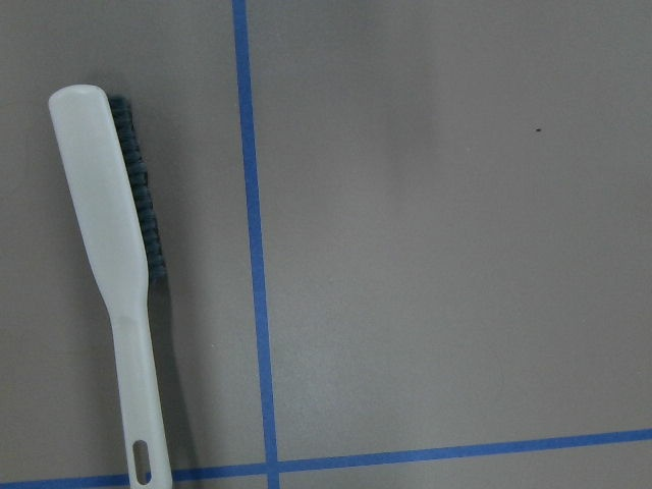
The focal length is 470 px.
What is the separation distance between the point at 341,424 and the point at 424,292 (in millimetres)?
130

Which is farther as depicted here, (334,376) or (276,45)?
(334,376)

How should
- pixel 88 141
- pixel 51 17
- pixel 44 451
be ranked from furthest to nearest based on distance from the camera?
1. pixel 44 451
2. pixel 51 17
3. pixel 88 141

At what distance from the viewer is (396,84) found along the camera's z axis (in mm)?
367

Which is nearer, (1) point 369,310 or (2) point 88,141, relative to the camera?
(2) point 88,141

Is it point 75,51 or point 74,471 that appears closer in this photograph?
point 75,51

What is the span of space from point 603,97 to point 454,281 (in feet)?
0.620

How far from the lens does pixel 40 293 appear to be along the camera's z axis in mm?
371

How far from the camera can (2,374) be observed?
37.6 centimetres

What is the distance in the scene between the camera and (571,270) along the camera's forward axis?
15.34 inches

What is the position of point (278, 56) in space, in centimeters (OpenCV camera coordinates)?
(-3.7, -14.3, 36.0)

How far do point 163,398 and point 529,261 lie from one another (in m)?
0.320

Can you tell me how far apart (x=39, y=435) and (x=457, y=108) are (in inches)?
16.86

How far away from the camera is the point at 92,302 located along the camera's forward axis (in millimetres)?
373

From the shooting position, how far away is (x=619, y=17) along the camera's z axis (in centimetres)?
37.0

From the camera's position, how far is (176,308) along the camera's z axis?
37.7cm

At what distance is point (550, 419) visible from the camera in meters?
0.403

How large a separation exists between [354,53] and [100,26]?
0.627ft

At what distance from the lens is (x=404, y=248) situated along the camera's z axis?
15.00 inches

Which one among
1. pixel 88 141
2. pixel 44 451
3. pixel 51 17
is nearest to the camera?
pixel 88 141

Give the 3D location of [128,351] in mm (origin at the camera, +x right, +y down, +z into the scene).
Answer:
(-134, 74, 318)

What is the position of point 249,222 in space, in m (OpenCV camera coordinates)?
(-0.062, -0.016, 0.373)

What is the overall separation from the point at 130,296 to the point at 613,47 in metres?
0.412
